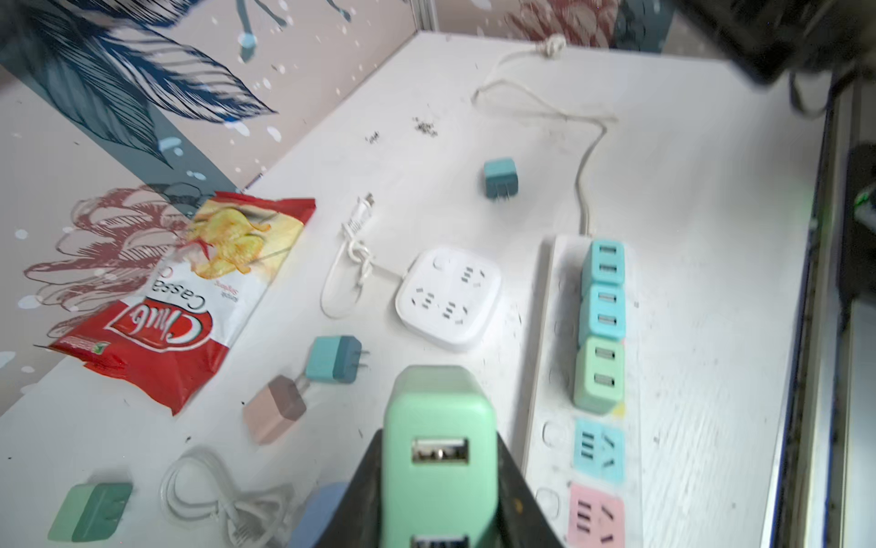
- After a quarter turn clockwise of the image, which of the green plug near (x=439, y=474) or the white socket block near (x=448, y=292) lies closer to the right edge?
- the white socket block
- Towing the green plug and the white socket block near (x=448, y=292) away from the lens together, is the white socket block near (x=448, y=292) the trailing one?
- no
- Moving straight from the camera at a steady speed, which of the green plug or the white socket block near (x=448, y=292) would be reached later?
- the white socket block
